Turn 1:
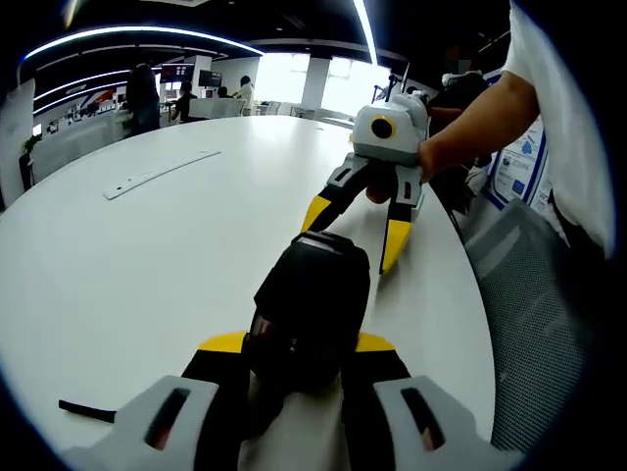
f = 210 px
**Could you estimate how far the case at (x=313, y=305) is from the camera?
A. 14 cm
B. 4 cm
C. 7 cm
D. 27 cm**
C.

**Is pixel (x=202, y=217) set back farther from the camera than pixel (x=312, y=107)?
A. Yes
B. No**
B.

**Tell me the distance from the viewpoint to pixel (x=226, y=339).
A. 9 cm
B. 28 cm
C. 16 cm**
A.

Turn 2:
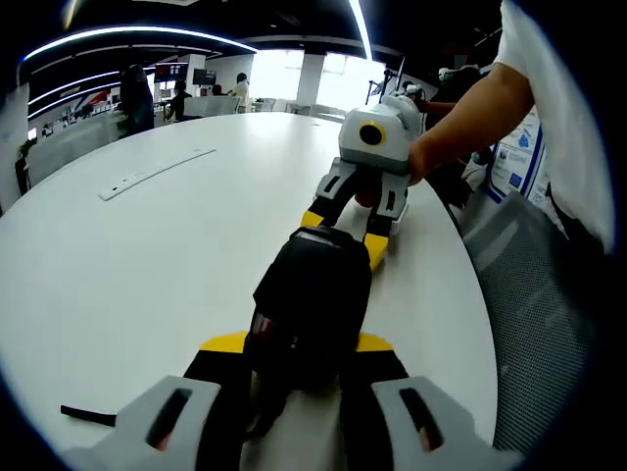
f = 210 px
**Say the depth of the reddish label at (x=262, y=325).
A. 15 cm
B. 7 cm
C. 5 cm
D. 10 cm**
B.

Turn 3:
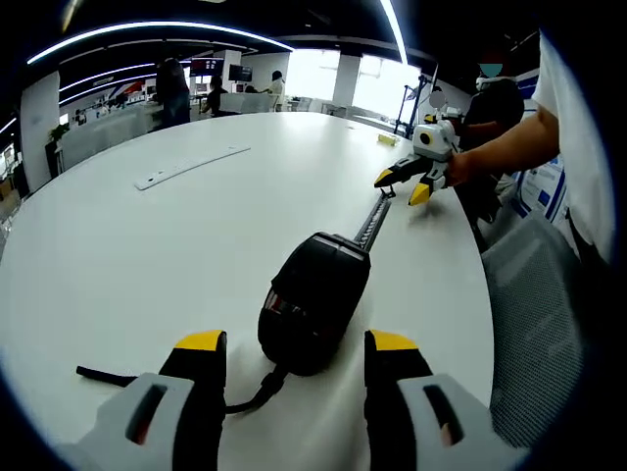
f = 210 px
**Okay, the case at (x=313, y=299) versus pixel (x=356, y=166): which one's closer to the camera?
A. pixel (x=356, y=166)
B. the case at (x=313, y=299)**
B.

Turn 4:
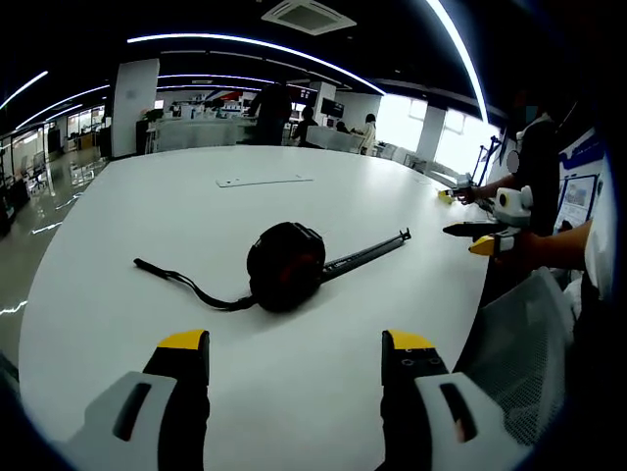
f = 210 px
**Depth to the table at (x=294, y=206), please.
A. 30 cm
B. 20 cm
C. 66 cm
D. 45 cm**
D.

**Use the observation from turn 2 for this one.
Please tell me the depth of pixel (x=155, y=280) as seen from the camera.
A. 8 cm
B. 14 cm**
B.

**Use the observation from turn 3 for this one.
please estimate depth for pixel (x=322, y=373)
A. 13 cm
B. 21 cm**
A.

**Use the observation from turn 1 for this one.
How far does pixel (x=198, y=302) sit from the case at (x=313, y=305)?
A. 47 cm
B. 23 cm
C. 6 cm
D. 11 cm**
D.

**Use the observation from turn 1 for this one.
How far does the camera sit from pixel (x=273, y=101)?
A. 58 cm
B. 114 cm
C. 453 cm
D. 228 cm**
C.

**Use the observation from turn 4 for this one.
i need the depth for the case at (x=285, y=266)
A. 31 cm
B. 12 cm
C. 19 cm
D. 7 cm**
C.

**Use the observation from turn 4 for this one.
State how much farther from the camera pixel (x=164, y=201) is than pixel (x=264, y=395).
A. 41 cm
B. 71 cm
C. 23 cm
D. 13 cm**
C.

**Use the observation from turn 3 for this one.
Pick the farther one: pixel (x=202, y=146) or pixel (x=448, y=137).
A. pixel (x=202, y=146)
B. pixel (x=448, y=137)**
A.

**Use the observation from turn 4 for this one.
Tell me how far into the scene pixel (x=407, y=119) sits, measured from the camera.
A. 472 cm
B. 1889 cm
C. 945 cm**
A.

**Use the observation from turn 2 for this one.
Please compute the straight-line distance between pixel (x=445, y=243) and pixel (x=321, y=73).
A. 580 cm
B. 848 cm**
A.

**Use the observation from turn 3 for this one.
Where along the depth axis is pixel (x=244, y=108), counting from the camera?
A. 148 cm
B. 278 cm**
A.

